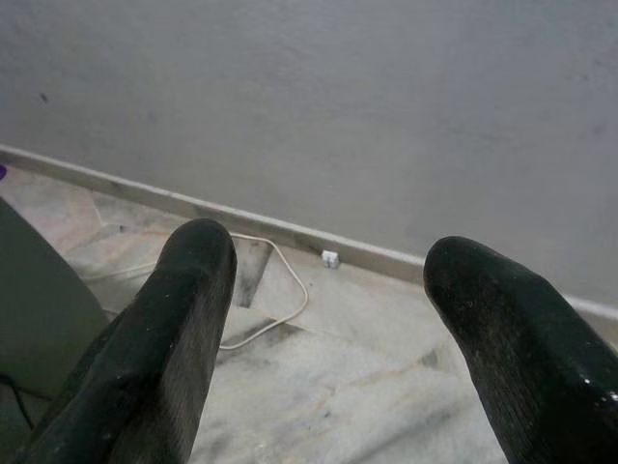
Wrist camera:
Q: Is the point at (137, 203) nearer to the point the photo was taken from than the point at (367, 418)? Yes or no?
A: no
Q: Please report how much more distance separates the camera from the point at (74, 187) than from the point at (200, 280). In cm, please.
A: approx. 105.7 cm
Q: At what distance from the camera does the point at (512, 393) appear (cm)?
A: approx. 6.8 cm
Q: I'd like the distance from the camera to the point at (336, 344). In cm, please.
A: approx. 82.4 cm
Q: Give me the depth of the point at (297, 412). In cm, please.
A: approx. 75.4 cm
